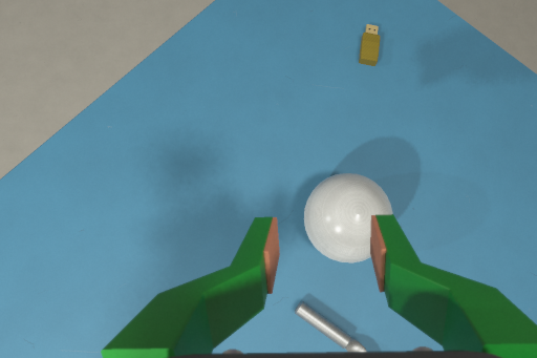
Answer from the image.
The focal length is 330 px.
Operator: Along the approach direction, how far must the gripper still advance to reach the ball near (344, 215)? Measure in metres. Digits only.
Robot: 0.086
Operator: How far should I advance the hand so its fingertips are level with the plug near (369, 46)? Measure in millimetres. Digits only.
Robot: 233
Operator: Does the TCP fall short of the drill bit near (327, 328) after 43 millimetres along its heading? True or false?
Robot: True
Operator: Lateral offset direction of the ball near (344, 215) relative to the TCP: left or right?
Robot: right
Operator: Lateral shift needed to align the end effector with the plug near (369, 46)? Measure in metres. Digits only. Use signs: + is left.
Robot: -0.047
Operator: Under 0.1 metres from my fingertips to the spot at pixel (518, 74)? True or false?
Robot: False
